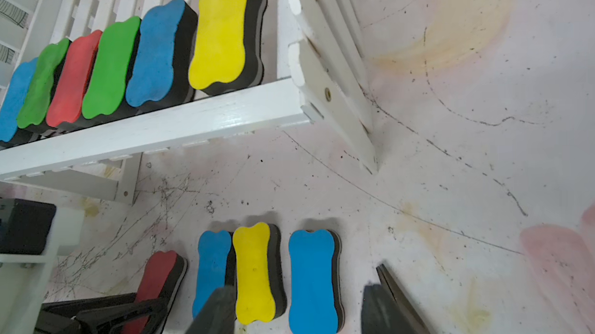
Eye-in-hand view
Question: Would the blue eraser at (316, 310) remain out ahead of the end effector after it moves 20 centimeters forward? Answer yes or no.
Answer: No

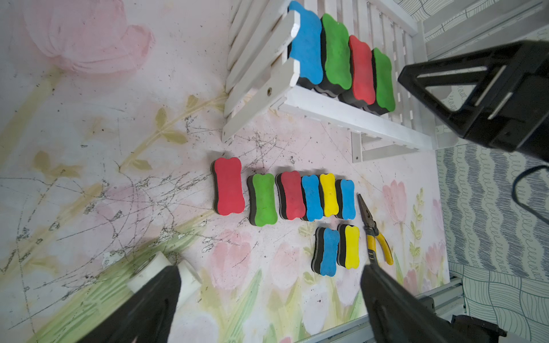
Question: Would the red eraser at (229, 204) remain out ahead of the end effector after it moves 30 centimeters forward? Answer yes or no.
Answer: No

